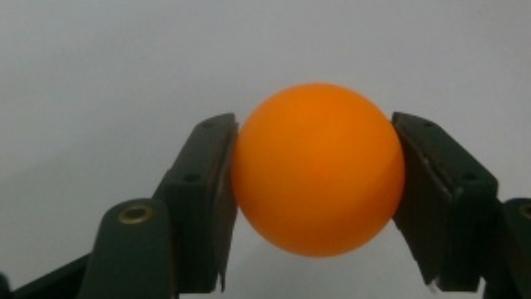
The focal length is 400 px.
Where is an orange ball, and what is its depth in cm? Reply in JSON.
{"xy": [319, 156], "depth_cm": 6.8}
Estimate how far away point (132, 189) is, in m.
0.17
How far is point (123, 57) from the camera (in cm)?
20.4
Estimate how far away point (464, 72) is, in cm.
25.0
